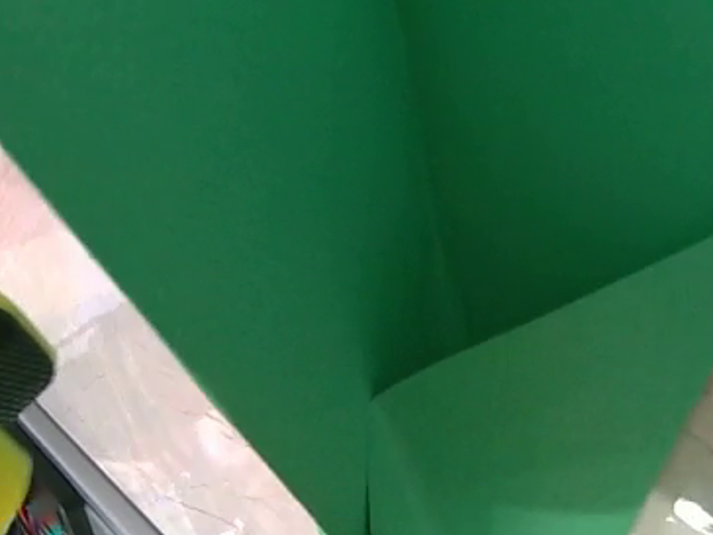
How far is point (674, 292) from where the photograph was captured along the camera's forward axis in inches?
3.15

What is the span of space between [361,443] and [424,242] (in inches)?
1.01

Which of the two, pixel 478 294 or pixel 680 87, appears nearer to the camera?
pixel 680 87

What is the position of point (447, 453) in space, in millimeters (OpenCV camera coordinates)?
(12, 24, 96)

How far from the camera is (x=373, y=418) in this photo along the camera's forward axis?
0.089m

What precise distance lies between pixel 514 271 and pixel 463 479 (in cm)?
2.8

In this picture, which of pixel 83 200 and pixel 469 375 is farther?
pixel 469 375

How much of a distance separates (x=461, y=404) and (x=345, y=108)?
0.038 metres

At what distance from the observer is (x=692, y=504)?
3.61 inches

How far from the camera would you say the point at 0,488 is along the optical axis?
0.314ft

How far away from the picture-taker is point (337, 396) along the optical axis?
0.275 feet

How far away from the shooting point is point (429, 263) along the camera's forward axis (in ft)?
0.316

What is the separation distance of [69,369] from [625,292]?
0.816 ft

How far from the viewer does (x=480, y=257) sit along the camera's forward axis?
95 millimetres

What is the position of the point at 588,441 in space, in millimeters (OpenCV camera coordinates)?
(29, 22, 93)

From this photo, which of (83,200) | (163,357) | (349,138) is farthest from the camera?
(163,357)

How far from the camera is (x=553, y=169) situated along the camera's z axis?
0.084 metres

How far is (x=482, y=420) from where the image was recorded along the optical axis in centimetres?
9.5

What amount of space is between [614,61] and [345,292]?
0.036 m

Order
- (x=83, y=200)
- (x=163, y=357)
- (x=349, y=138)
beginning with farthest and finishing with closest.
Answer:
1. (x=163, y=357)
2. (x=349, y=138)
3. (x=83, y=200)

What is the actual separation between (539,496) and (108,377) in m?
0.188

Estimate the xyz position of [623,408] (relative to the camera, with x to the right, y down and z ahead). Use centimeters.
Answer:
(3.2, 1.7, 9.0)

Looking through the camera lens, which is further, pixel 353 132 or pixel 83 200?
pixel 353 132
